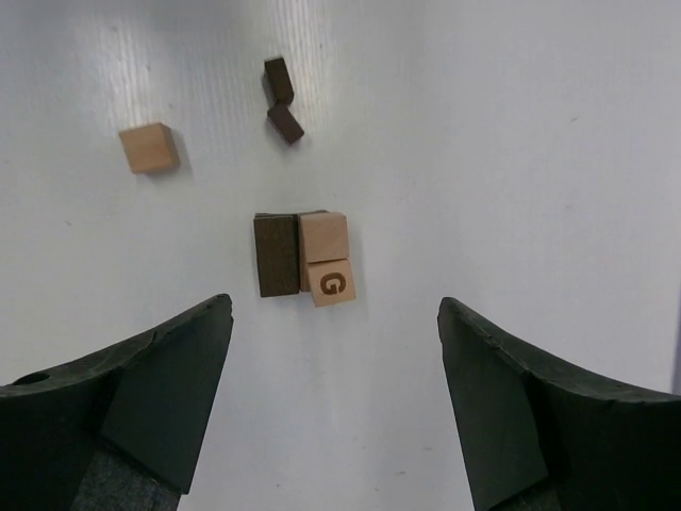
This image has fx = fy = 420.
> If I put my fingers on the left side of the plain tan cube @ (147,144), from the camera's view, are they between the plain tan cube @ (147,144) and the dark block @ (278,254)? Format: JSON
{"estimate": "no"}
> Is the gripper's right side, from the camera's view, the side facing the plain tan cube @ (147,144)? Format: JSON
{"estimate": "no"}
